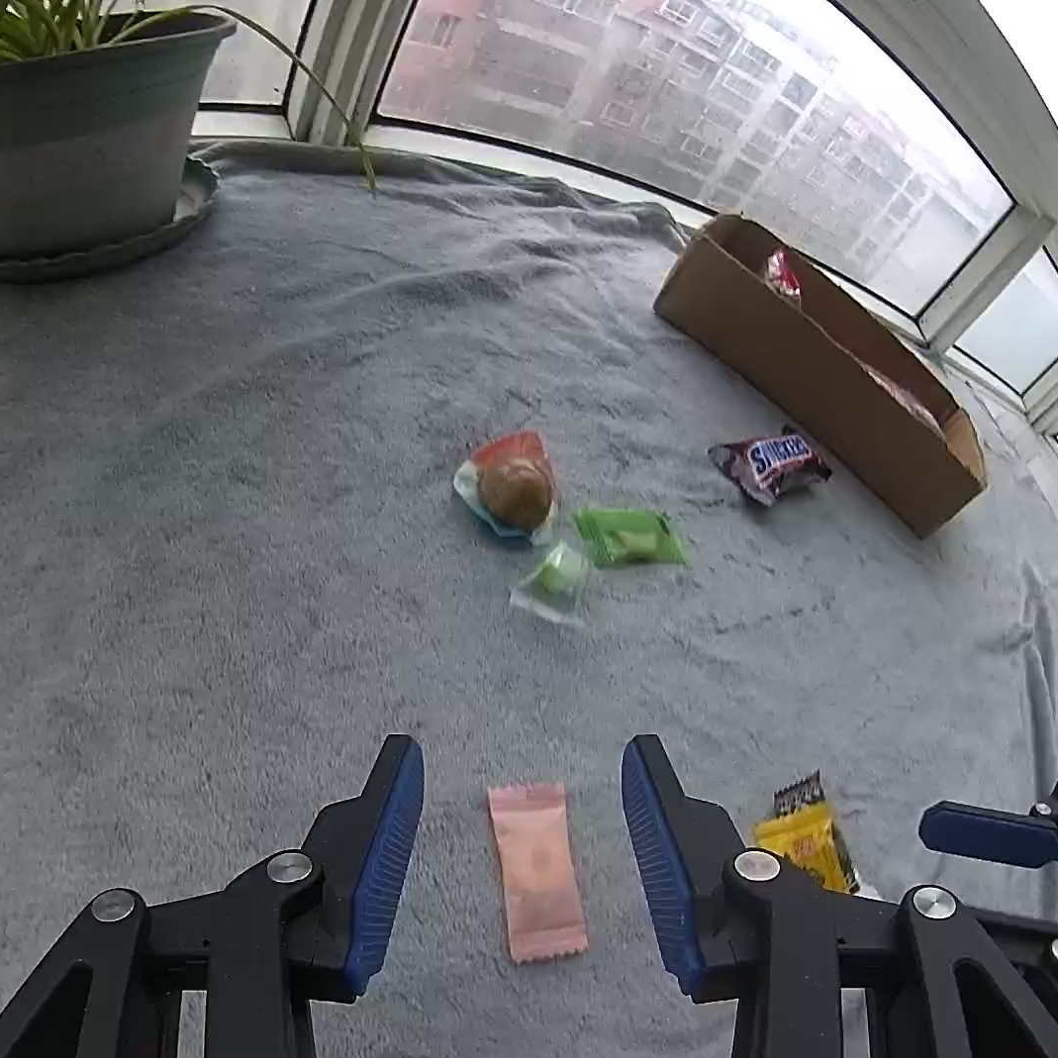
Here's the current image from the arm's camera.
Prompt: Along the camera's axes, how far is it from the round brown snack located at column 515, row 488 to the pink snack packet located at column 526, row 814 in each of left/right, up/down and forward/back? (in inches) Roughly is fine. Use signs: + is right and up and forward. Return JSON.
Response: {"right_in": 0, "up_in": -4, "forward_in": -2}

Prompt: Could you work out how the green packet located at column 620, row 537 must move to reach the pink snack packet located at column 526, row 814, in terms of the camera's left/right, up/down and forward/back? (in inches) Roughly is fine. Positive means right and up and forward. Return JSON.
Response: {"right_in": -1, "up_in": -3, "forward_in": -3}

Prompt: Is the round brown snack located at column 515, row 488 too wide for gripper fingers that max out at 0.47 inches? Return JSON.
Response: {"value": true}

